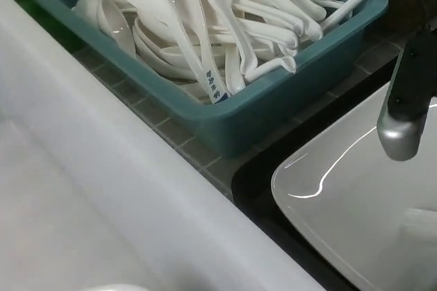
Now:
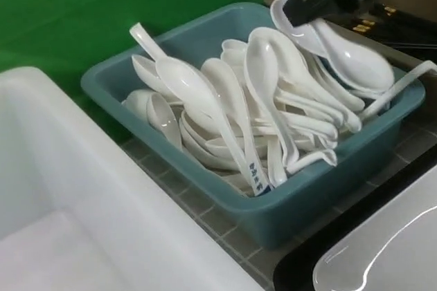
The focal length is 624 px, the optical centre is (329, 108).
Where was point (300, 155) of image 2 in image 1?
[259, 62]
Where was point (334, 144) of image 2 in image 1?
[293, 52]
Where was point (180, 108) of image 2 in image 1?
[133, 15]
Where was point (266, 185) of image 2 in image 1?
[223, 93]
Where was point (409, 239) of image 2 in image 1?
[368, 148]
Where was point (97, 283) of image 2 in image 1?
[51, 192]
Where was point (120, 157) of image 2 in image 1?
[67, 60]
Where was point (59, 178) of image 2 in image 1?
[7, 86]
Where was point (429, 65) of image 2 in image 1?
out of view
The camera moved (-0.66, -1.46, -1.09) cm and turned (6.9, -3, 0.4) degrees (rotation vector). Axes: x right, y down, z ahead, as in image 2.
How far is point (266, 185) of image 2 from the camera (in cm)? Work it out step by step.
Match in image 1: (223, 93)
Lens distortion: small
Corrected for the turn = (223, 93) rotated by (-6.9, 3, -0.4) degrees = (256, 169)
Disparity in y = 169 - 185 = -16 px
Pixels from centre = 169 - 108 = 61 px
Depth = (focal length * move down - pixels from centre * move ahead) / disparity = (624 * (-1.46) - 61 * (-1.09)) / (-16) = (-911.04 - (-66.49)) / (-16) = -844.55 / (-16) = 52.8 cm
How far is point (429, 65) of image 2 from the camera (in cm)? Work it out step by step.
Match in image 1: out of view, so can't triangulate
Estimated depth: about 59.5 cm
